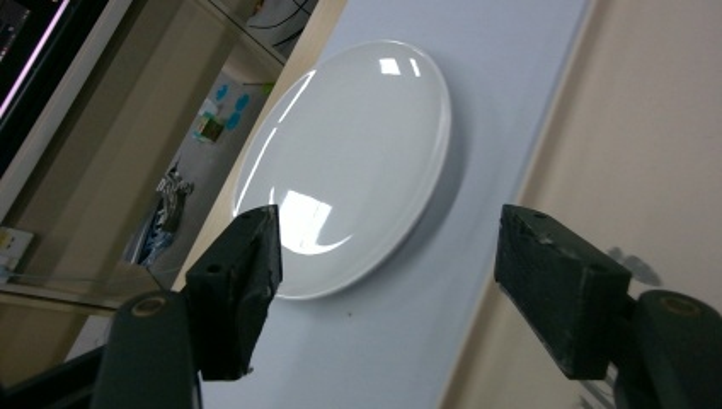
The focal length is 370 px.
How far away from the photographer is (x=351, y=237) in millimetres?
240

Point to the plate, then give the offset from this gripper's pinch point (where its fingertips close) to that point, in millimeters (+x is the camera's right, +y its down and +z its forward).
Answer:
[349,162], offset (-18, -38, 155)

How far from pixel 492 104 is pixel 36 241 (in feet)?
4.722

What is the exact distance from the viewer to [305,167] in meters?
0.298

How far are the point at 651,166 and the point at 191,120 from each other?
153.0 cm

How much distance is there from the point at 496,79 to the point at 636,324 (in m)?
0.187

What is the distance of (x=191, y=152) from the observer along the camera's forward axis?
2.126 meters

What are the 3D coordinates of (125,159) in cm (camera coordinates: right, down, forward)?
(-82.7, -16.0, 128.6)

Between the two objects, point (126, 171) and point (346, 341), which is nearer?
point (346, 341)

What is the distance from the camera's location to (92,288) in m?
1.266

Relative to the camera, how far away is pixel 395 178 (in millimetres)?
237

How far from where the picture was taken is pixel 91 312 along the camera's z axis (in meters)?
1.256

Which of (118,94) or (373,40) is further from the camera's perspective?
(118,94)

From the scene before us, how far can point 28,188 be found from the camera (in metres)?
1.109

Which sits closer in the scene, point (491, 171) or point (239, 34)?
point (491, 171)

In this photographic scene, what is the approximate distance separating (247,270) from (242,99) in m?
2.100

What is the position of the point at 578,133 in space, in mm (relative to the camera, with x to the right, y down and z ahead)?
(104, -34, 177)

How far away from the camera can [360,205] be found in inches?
9.70
